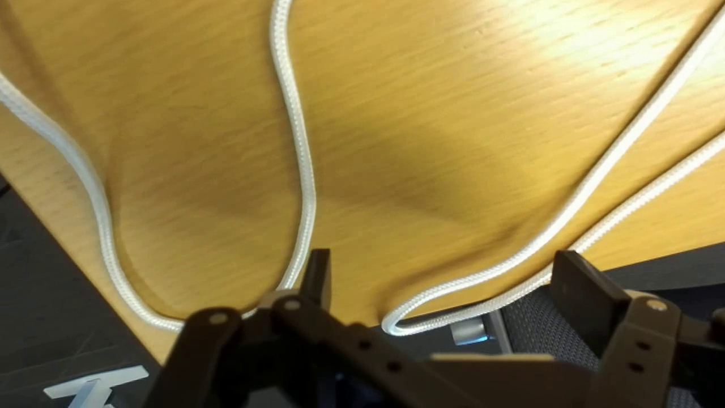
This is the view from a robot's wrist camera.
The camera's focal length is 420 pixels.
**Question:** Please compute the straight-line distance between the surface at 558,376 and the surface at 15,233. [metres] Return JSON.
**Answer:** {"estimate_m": 1.74}

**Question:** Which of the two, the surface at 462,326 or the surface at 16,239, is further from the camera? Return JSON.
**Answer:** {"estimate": "surface at 16,239"}

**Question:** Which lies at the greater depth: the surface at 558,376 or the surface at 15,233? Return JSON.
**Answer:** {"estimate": "surface at 15,233"}

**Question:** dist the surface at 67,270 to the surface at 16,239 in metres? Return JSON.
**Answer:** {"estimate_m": 0.18}

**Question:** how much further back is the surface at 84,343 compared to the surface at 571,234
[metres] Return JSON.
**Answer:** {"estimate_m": 1.41}

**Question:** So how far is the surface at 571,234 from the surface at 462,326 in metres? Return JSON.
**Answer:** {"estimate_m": 0.08}

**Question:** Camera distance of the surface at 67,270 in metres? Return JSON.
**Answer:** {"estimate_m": 1.44}

